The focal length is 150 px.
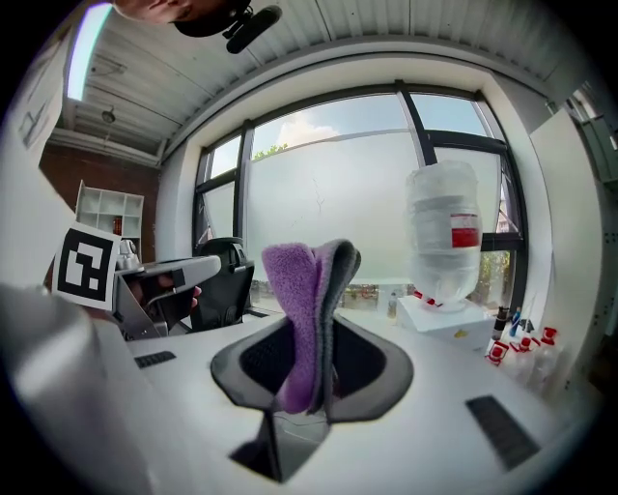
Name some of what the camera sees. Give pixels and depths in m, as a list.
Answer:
- cloth (307, 314): 0.091 m

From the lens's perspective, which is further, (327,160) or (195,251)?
(195,251)

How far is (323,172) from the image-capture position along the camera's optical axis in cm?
113.2

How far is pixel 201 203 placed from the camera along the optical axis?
5.617 feet

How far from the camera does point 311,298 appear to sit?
0.09m

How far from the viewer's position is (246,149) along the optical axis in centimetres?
138.4

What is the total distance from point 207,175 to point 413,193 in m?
2.43

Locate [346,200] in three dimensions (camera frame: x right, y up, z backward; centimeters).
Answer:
(26.2, 32.2, -107.0)

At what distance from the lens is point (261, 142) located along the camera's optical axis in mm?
1399

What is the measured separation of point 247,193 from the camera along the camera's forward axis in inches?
55.79

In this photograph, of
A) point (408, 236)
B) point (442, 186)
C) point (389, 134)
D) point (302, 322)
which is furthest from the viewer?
point (389, 134)

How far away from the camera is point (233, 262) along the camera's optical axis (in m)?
0.68

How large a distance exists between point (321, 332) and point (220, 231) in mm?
1914

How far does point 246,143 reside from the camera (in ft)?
4.51

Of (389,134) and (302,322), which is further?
(389,134)

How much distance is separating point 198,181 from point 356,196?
211.6cm

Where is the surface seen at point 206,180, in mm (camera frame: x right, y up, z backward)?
(-1528, 904, -1738)

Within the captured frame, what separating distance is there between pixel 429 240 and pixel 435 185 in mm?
165
